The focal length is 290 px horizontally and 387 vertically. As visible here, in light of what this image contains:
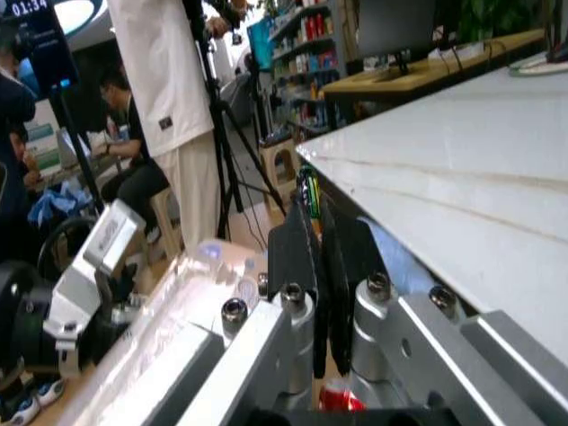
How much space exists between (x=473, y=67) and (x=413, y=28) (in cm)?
33.5

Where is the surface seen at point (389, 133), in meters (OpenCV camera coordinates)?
(0.229, -0.129, 0.628)

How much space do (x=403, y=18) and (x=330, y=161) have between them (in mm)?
1037

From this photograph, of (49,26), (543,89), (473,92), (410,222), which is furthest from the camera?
(49,26)

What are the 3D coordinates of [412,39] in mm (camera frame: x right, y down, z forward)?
(572, -578, 1291)

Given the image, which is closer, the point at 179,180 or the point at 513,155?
the point at 513,155

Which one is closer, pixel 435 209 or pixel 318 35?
pixel 435 209

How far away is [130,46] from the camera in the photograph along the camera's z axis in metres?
1.10

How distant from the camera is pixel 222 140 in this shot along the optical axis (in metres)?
1.32

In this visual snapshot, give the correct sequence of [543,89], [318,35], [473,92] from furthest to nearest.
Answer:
[318,35] → [473,92] → [543,89]

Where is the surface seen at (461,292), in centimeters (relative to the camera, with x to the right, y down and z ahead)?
(14.1, 4.7, 23.0)

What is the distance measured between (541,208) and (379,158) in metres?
0.26

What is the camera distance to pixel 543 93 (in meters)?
0.55

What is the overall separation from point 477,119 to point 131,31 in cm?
113.7

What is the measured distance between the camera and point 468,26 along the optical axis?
7.143ft

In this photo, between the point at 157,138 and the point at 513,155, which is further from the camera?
the point at 157,138

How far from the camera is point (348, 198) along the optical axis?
1.446ft

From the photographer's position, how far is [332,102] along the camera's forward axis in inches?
79.13

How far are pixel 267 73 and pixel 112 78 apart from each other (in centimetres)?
261.8

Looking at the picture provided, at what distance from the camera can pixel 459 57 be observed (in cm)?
134.9

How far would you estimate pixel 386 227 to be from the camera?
0.34 metres

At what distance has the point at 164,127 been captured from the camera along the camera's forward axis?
1171mm

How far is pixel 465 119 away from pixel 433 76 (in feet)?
2.84
